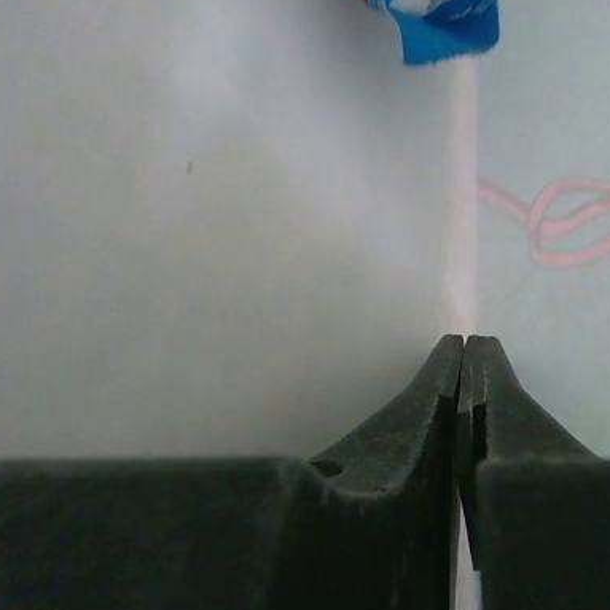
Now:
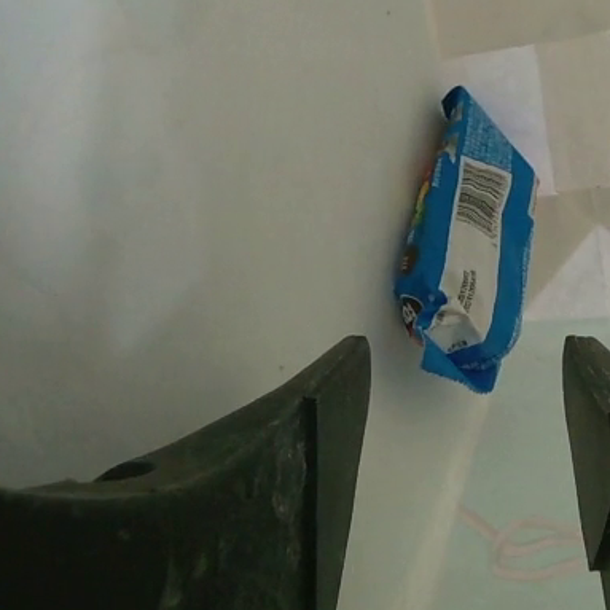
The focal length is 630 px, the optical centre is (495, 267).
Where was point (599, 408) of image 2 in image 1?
on the gripper
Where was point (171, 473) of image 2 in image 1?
on the gripper
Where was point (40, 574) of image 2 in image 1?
on the gripper
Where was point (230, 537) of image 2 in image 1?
on the gripper
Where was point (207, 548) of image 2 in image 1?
on the gripper
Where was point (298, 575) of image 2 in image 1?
on the gripper
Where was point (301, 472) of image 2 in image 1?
on the gripper
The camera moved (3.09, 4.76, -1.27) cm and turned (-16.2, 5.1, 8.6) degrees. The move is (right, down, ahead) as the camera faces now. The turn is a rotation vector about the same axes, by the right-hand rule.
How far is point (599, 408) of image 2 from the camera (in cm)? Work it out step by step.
Match in image 1: it moves with the camera, so can't triangulate
Depth ≈ 10.3 cm
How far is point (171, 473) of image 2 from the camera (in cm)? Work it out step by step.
Match in image 1: it moves with the camera, so can't triangulate
Depth ≈ 7.1 cm
